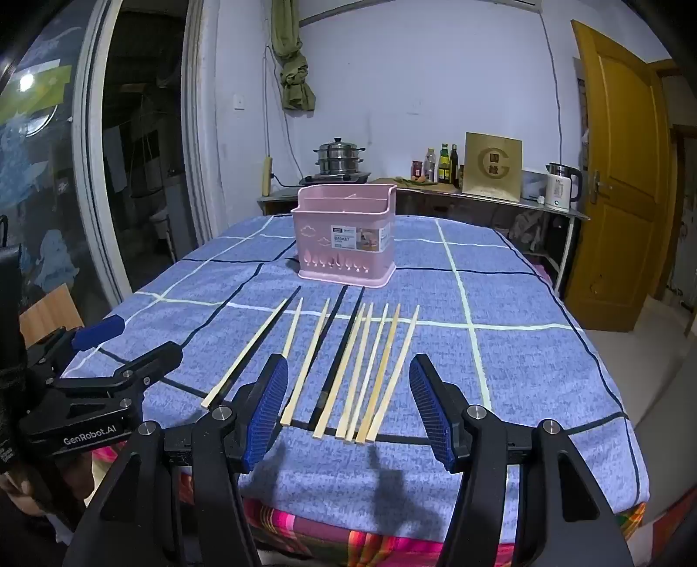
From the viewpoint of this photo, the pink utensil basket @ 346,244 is 0.38 meters away.
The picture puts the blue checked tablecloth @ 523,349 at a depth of 0.25 meters.
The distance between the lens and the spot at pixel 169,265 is 2.29 meters.
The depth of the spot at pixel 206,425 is 0.07 meters.
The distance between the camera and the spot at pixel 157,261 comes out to 2.42 meters.
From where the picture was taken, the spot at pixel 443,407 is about 0.08 meters away.
